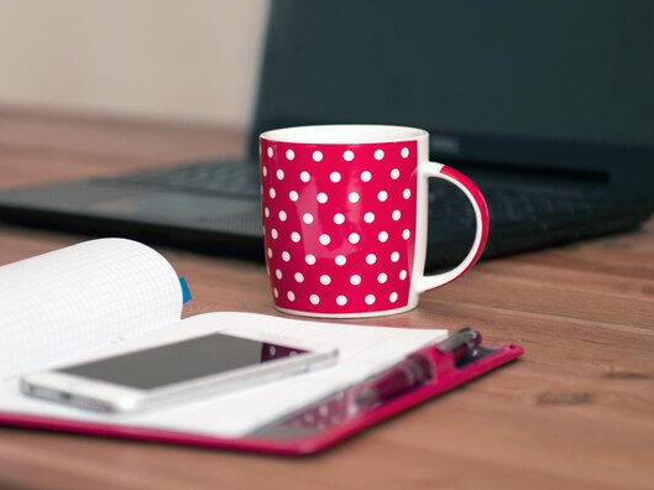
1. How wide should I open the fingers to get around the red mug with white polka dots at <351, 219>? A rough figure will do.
It's about 11cm across.
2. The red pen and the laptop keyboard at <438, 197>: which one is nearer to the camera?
Pretty sure it's the red pen.
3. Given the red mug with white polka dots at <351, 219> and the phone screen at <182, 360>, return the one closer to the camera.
The phone screen sits closer.
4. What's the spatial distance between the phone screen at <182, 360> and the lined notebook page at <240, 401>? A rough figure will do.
It comes to 4cm.
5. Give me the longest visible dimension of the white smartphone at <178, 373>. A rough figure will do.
Roughly 13cm at its longest.
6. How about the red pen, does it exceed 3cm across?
No
